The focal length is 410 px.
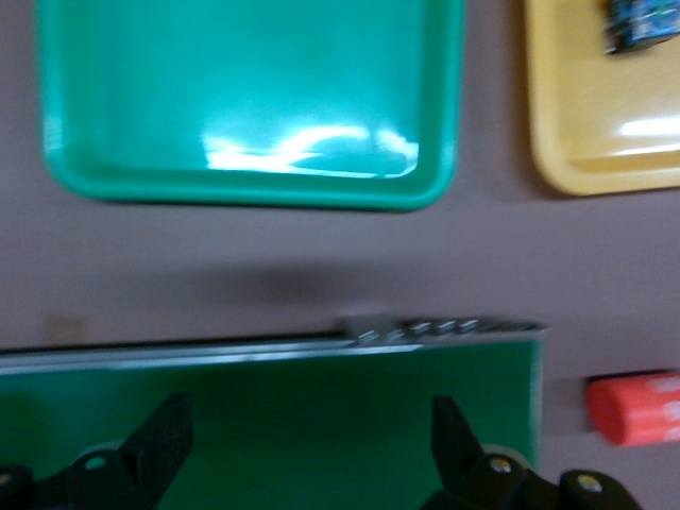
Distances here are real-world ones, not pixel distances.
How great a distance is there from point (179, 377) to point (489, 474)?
172 mm

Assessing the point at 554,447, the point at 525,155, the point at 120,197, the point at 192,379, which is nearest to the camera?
the point at 192,379

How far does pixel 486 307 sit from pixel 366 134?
0.499ft

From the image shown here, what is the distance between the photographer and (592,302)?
0.309m

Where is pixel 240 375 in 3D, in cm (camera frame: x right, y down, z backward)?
(-5.5, 6.4, -22.2)

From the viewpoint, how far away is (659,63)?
0.294 m

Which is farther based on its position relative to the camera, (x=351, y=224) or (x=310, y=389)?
(x=351, y=224)

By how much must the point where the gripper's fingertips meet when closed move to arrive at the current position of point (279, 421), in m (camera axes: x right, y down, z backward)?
(-0.024, 0.032, -0.064)

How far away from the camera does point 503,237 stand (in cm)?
29.8

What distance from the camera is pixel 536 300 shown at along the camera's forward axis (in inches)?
12.00

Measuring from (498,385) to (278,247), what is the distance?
0.165 m

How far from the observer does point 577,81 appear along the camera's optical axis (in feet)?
0.952

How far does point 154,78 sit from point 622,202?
34.1 centimetres

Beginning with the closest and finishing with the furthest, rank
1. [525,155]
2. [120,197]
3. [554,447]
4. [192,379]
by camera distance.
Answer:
[192,379] → [120,197] → [525,155] → [554,447]

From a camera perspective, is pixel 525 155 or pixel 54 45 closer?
pixel 54 45

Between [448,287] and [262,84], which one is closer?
[262,84]

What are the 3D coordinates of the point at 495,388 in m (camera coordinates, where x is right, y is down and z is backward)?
(0.090, 0.077, -0.240)

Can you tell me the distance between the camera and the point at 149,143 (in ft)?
0.887

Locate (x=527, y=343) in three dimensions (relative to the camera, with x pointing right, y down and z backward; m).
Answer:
(0.108, 0.051, -0.239)

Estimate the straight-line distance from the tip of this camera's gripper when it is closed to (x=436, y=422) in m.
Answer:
0.049

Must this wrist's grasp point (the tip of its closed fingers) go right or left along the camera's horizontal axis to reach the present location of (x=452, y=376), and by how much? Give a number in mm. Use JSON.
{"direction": "right", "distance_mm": 74}

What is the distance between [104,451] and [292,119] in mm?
223

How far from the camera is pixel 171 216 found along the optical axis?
27.7cm

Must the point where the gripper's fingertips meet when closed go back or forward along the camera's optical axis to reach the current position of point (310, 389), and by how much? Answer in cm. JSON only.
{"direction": "forward", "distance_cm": 6.3}

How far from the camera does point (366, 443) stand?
23.4cm

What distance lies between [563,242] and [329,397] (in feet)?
0.674

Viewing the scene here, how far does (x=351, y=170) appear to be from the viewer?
0.283 m
